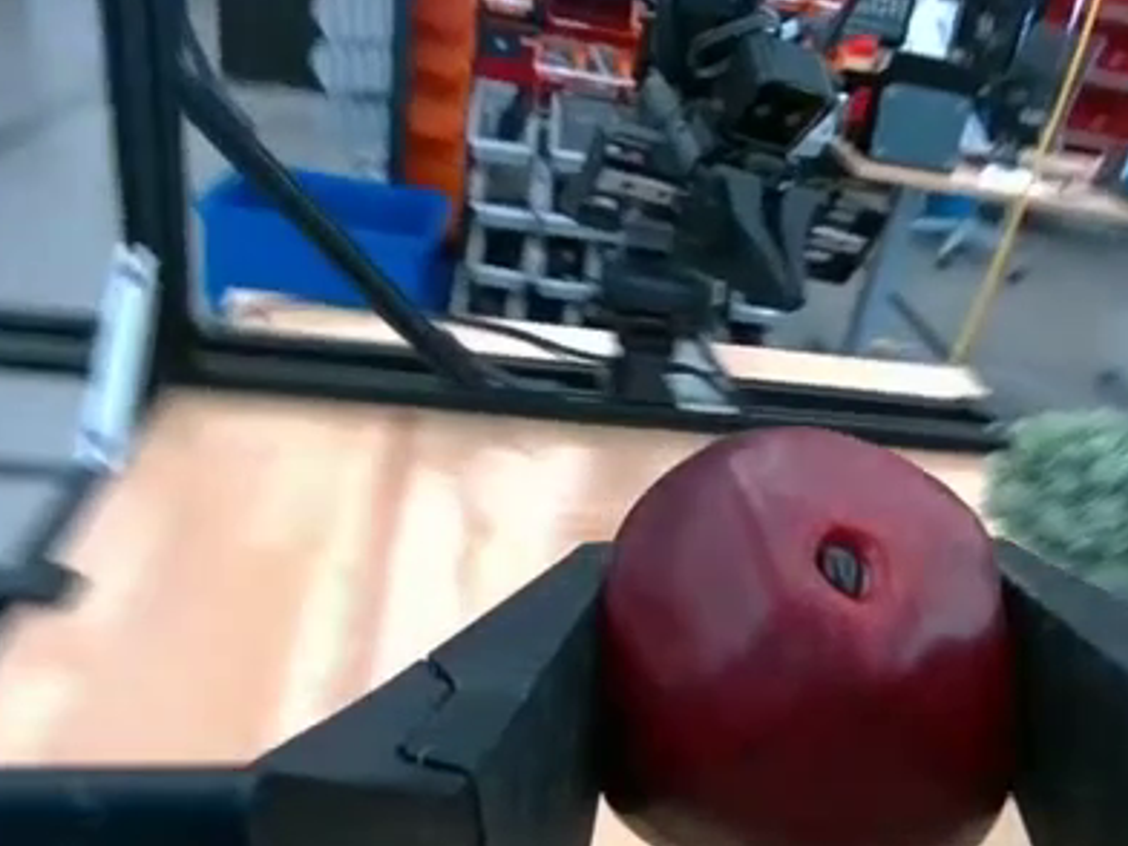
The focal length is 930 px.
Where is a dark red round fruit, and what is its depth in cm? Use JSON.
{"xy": [804, 620], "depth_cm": 8.1}
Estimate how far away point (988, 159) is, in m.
2.562
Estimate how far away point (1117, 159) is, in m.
2.853
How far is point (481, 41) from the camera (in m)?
2.253
